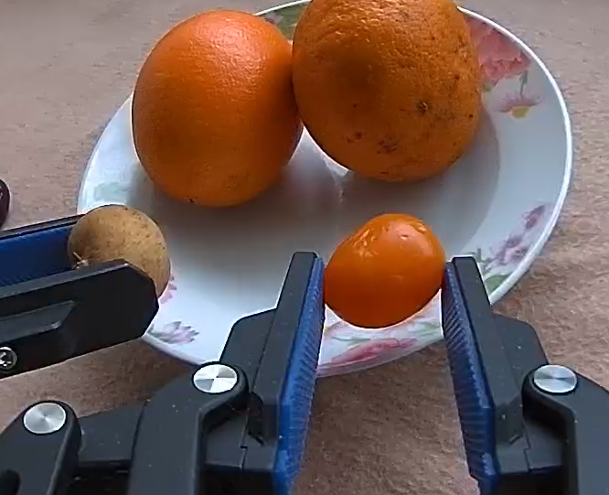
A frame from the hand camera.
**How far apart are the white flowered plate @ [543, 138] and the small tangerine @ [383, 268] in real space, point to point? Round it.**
9cm or so.

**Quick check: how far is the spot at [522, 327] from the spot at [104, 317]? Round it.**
Looks like 9cm.

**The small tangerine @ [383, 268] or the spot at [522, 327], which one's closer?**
The spot at [522, 327], I think.

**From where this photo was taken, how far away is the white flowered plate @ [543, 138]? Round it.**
It's about 17cm away.

